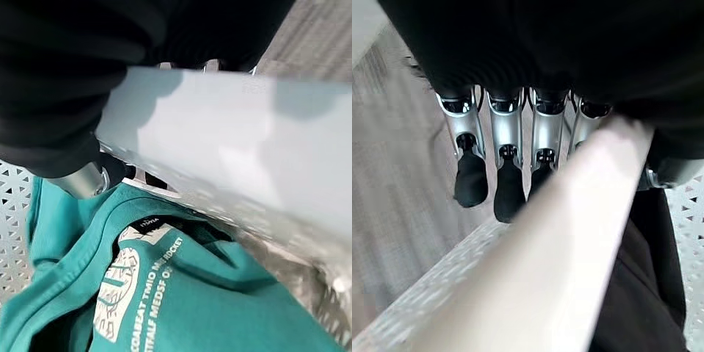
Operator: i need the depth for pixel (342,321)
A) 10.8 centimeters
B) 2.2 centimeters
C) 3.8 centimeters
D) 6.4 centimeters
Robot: A
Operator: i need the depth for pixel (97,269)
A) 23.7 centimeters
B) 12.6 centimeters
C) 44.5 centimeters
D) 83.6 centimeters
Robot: B
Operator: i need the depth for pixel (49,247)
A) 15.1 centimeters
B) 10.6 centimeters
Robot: A
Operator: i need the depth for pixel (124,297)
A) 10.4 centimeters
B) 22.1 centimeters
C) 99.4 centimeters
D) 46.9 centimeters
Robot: A
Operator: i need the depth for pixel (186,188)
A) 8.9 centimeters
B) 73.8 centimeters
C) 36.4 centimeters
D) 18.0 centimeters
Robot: A
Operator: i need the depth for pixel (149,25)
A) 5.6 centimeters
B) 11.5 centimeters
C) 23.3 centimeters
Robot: A
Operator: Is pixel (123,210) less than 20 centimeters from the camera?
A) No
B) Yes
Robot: B
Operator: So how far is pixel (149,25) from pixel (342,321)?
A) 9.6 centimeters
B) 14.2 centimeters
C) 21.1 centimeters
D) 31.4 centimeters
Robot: B
